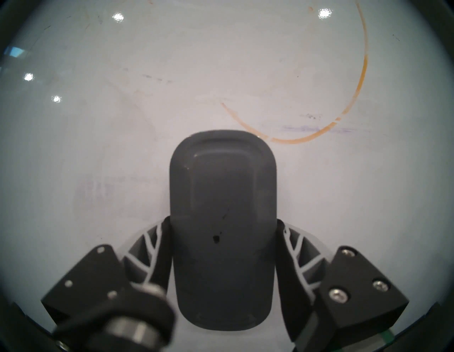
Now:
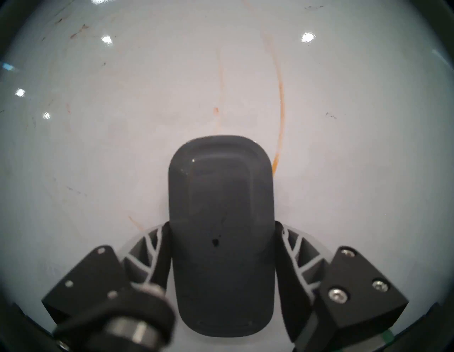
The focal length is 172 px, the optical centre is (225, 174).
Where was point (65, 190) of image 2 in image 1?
[138, 81]
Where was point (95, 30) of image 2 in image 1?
out of view
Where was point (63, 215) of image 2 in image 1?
[133, 111]
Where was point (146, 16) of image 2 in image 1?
out of view
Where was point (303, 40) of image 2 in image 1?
out of view
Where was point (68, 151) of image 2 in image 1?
[146, 40]
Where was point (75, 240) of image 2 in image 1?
[145, 141]
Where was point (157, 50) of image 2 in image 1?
out of view
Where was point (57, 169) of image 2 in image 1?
[130, 60]
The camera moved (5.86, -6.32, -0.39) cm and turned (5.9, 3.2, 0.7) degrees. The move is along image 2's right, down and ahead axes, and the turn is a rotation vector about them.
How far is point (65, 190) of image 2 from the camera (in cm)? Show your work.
Same point in image 1: (138, 81)
Lens distortion: too large to triangulate
Depth by eye ≈ 11.5 cm
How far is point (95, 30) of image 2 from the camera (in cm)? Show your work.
Same point in image 1: out of view, so can't triangulate
Depth by eye ≈ 10.9 cm
